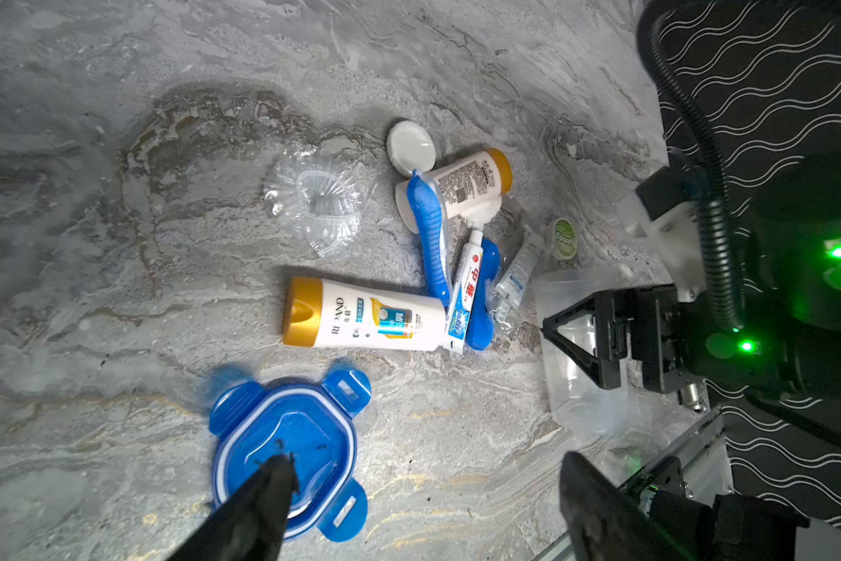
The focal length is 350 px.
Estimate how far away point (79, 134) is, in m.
0.18
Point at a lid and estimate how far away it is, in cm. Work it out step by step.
Location: (292, 419)
Opposite edges: (217, 450), (355, 455)
Span in pixels = sqrt((355 - 217)^2 + (455 - 450)^2) = 138 px
Actual span: about 8.3 cm
Distance from the camera = focal length * actual span / span in pixels = 350 * 8.3 / 138 = 21.1 cm
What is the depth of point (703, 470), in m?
0.54
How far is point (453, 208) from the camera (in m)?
0.30
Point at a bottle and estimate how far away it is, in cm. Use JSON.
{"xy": [337, 314], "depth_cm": 23.0}
